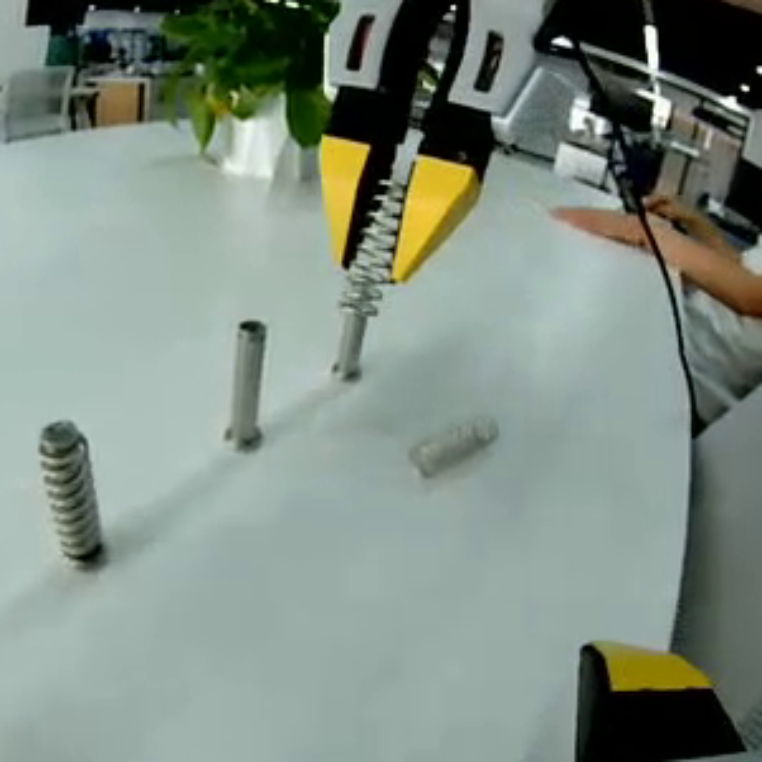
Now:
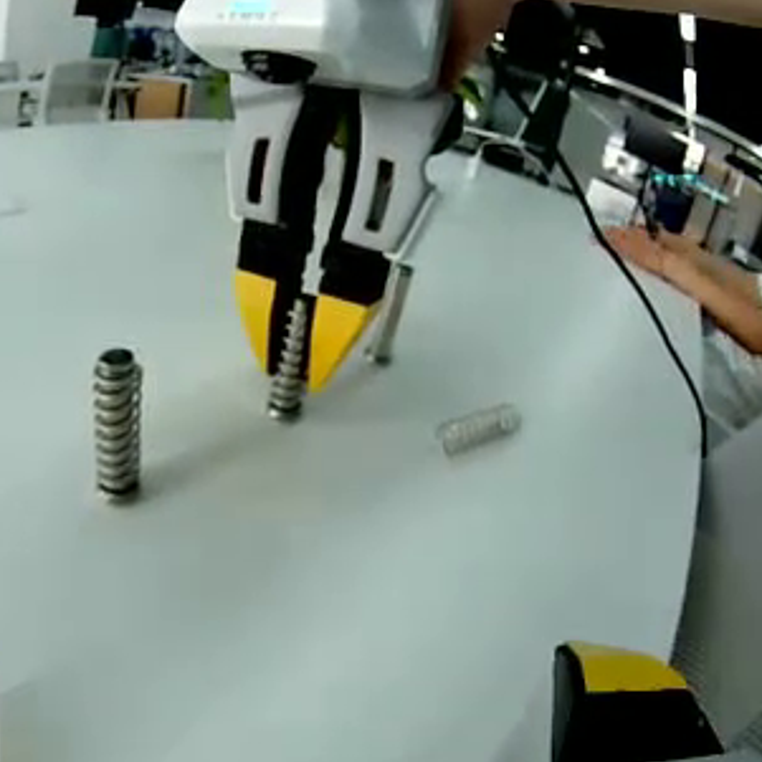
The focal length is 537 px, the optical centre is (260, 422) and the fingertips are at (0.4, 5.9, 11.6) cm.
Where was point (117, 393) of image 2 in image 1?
[65, 468]
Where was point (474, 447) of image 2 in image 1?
[451, 465]
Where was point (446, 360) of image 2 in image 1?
[418, 373]
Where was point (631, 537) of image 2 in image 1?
[622, 543]
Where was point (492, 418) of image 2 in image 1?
[468, 431]
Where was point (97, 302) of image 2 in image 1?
[63, 339]
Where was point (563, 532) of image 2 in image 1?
[550, 548]
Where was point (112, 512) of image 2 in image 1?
[80, 575]
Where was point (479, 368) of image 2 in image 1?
[454, 378]
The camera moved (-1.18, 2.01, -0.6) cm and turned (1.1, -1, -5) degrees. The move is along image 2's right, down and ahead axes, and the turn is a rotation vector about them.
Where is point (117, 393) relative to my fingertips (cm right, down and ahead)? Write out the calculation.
Match in image 1: (65, 468)
Lens distortion: small
Without the rotation = (65, 468) rotated by (-1.1, 1, 5) degrees = (72, 461)
Disparity in y = 461 - 393 = 68 px
Pixels from centre = 461 - 422 = 39 px
Depth = (focal length × move down - pixels from centre × move ahead) / disparity = (537 × 2.01 - 39 × (-0.6)) / 68 = (1079.37 - (-23.4)) / 68 = 1102.77 / 68 = 16.2 cm
Right of the camera = (x - centre x) × depth / focal length = (117 - 260) × 16.2 / 537 = -4.3 cm
Down from the camera = (y - centre y) × depth / focal length = (393 - 422) × 16.2 / 537 = -0.9 cm
Offset = (right, down, depth) - fingertips = (-4.3, -0.9, 16.2) - (0.4, 5.9, 11.6) = (-4.7, -6.8, 4.6) cm
Between the fingers? no
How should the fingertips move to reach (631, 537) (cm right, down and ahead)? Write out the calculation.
Match in image 1: (622, 543)
Lens distortion: too large to triangulate
Estimated depth ≈ 21.5 cm
Right of the camera ≈ 18.3 cm
Down from the camera ≈ 5.7 cm
Offset = (right, down, depth) - fingertips = (18.3, 5.7, 21.5) - (0.4, 5.9, 11.6) = (17.9, -0.2, 9.9) cm
Between the fingers? no
